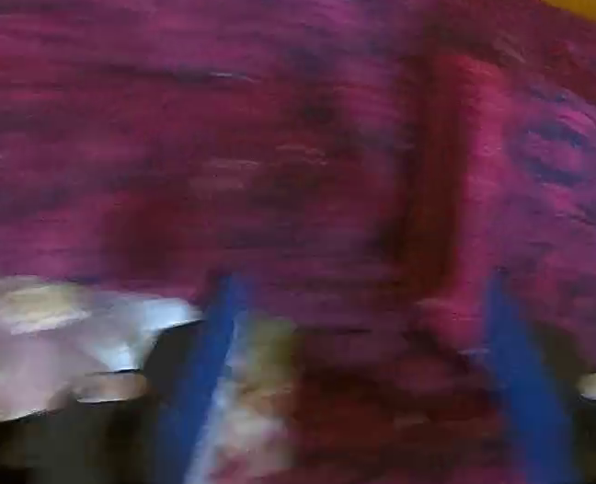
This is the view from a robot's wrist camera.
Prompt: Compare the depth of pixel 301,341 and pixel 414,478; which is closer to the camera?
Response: The nearer one is pixel 414,478.

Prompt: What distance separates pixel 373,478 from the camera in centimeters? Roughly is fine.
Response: About 13cm from the camera.

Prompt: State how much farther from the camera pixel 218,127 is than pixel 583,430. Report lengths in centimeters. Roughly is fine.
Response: Just about 7cm.

